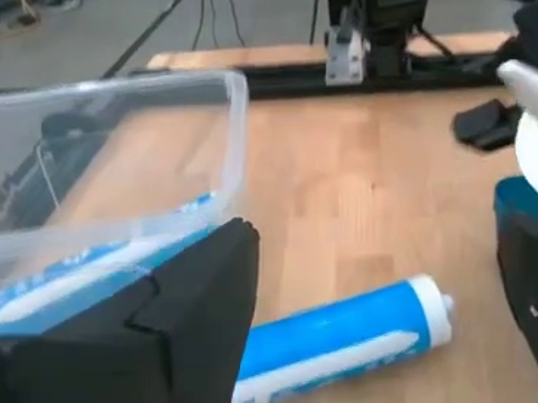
> Estimate the gripper-frame move that brings the fingertips to the blue-and-white tube @ column 317, row 348. [cm]
It's 1.8 centimetres to the left, 16.9 centimetres down and 14.0 centimetres forward.
